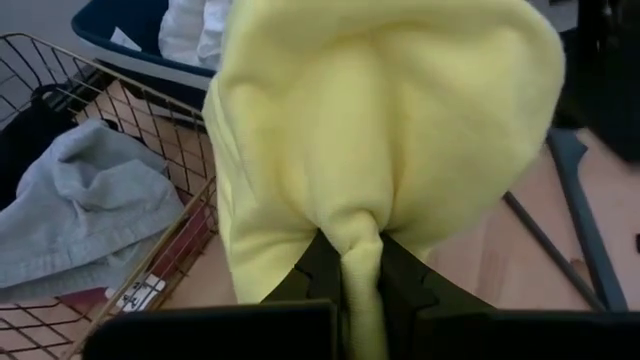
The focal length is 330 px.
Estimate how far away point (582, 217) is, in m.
0.374
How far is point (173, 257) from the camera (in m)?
0.305
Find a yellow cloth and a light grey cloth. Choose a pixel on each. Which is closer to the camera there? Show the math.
Yellow cloth: at (381, 103), depth ≈ 9.3 cm
Light grey cloth: at (94, 209), depth ≈ 26.2 cm
Compare the depths: 9.3 < 26.2
Closer: yellow cloth
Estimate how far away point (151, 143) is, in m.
0.412
